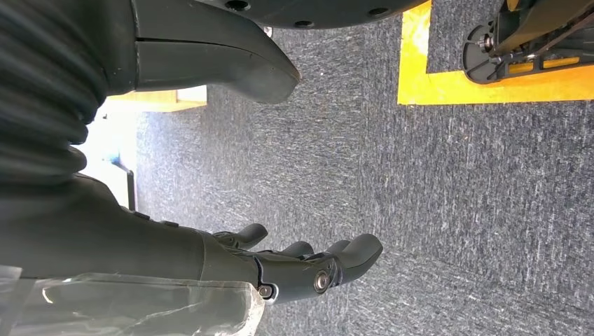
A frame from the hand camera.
Can you see whether the spot at (554, 15) or the spot at (489, 306) is farther from the camera?
the spot at (489, 306)

I'd like to know which is nearer the camera: the spot at (440, 311) or the spot at (522, 107).
the spot at (522, 107)

How much distance separates the camera from the spot at (315, 97)? No need to be exact.
0.88 m

What's the range from the camera to the spot at (410, 206)? No need to be exact.
0.67 m

How far would I have to move to get from the spot at (489, 306) to the spot at (315, 97) in a straight line? No need to be exact.
0.64 m

